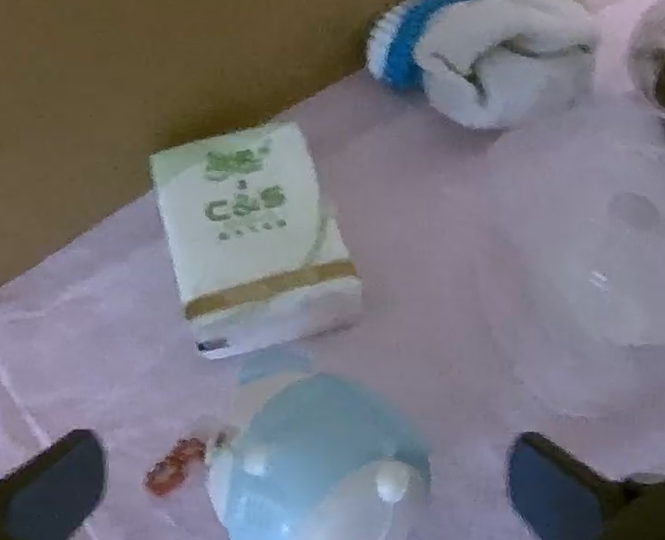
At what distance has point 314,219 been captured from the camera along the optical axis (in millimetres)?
186

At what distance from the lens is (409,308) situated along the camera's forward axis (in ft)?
0.632

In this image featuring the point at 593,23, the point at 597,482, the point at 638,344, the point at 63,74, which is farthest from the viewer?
the point at 593,23

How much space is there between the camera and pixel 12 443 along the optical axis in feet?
0.563

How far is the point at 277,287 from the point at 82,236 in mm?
74

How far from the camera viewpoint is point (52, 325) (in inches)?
7.52

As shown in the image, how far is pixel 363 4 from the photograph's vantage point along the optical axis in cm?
22.0

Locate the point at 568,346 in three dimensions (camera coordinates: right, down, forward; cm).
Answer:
(6.6, 2.1, 18.5)

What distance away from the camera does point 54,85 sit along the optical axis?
0.158 m

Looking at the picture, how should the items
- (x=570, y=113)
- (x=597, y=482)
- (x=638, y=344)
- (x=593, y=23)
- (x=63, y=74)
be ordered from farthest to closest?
1. (x=570, y=113)
2. (x=593, y=23)
3. (x=638, y=344)
4. (x=63, y=74)
5. (x=597, y=482)

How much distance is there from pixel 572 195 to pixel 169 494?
15.1cm

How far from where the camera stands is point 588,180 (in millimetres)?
215

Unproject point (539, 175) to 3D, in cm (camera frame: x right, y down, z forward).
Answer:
(6.8, -3.1, 21.7)

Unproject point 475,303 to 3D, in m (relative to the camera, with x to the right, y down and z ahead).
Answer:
(0.041, 0.010, 0.193)

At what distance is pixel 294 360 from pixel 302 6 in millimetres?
106

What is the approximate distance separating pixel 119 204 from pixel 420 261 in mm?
95

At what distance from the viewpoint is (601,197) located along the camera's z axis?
0.211m

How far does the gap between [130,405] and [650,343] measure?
0.147 m

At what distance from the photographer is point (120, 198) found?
209 millimetres

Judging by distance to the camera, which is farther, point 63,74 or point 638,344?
point 638,344

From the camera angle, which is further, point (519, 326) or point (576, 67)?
point (576, 67)

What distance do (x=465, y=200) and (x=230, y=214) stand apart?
2.92 inches

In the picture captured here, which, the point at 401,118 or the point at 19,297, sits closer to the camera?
the point at 19,297
